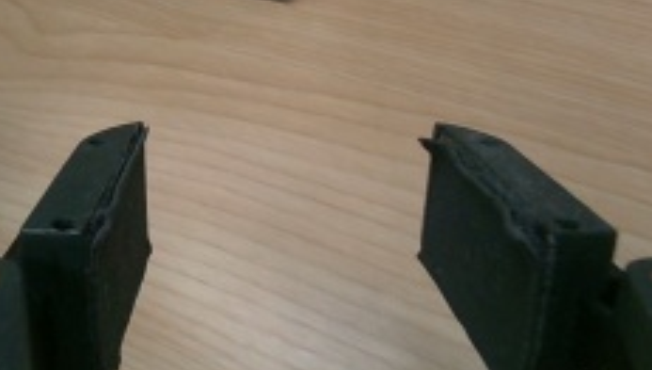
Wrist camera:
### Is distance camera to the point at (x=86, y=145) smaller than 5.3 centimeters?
no

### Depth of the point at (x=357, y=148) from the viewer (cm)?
~17.2 centimeters

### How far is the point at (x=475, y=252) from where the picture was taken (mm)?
~90 millimeters

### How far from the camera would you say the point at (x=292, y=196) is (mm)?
~166 millimeters

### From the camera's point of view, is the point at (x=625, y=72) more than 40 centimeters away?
no

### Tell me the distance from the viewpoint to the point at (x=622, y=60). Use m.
~0.179 meters

